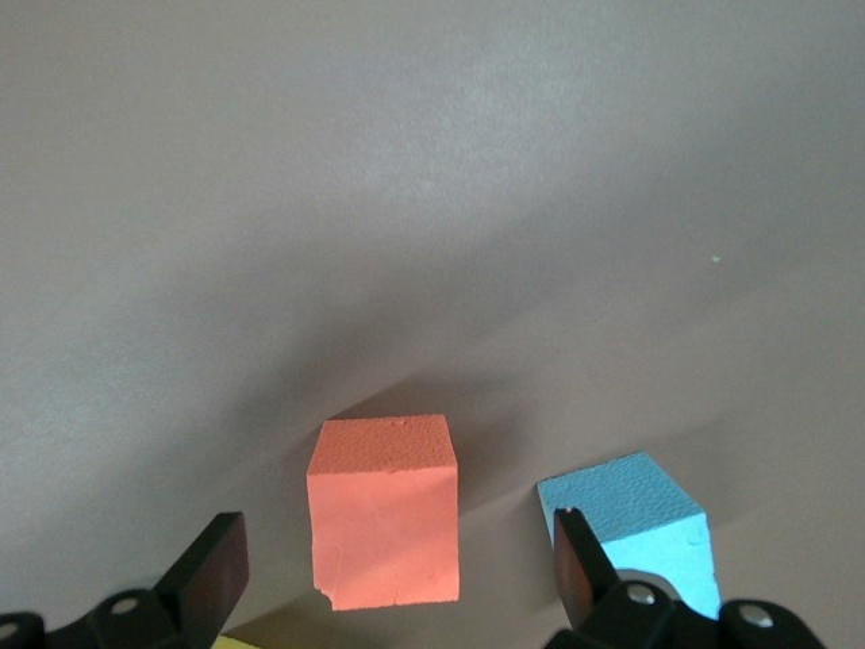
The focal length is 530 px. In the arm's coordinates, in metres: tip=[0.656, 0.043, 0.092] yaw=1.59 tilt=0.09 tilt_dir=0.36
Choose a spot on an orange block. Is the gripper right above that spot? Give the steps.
Orange block: pixel (385, 514)
Going straight down, the gripper lands at: (403, 449)
Gap right in the picture ≈ -0.007 m
Gap up in the picture ≈ -0.020 m
Picture right, in the arm's axes = (cos(yaw), sin(yaw)) = (cos(1.59), sin(1.59)) = (-0.019, 1.000)
Picture up, in the arm's axes = (-sin(yaw), cos(yaw)) = (-1.000, -0.019)
Move = gap right * picture right + gap up * picture up = -0.007 * (-0.019, 1.000) + (-0.020) * (-1.000, -0.019) = (0.020, -0.007) m
Goal = tip + move = (0.656, 0.043) + (0.020, -0.007) = (0.676, 0.036) m
Distance to move = sqrt(0.020^2 + (-0.007)^2) = 0.021 m
Lined up (within 0.02 m)? 0.021 >= 0.02, so no
